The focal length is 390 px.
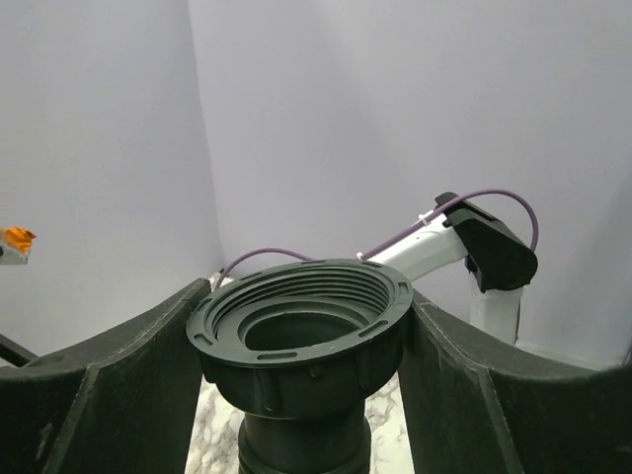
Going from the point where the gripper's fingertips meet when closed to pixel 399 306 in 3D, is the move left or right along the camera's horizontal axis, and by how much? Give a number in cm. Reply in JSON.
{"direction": "right", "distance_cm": 3.1}

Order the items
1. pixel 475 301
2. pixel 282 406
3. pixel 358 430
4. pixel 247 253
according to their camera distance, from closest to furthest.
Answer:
pixel 282 406, pixel 358 430, pixel 475 301, pixel 247 253

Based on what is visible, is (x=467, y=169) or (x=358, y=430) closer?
(x=358, y=430)

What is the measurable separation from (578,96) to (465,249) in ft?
1.38

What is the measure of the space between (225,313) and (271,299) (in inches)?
0.67

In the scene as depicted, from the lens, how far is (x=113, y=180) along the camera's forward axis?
80.2 cm

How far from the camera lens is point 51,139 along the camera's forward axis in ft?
2.22

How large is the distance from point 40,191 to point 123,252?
0.736 ft

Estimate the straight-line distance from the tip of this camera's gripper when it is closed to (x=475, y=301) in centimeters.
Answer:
43.6

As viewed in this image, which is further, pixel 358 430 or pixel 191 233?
pixel 191 233

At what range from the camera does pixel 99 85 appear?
73.5 cm

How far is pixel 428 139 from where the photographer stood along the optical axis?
2.595 feet

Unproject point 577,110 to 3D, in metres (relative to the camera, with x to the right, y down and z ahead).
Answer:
(0.448, -0.228, 0.663)

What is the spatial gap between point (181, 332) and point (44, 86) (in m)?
0.74

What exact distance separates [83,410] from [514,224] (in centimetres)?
85.7

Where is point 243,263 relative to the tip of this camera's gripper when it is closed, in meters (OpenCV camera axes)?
(-0.222, 0.046, 1.026)

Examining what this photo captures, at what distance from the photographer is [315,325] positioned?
135 mm

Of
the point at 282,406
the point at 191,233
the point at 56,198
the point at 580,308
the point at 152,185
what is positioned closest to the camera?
the point at 282,406

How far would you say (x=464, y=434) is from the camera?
76 millimetres

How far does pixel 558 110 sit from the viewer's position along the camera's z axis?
0.67m

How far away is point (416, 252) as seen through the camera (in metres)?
0.47

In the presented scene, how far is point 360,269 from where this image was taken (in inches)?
5.45

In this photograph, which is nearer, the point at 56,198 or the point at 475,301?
the point at 475,301

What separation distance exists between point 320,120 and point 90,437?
0.86 m

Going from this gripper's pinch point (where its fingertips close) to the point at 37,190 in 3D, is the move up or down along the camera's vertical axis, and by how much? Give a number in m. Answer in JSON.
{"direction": "up", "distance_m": 0.109}

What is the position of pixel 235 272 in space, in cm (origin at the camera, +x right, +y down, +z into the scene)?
(-25.8, 9.4, 120.2)

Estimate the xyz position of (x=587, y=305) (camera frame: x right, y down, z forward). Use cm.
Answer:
(55.9, 13.3, 79.6)
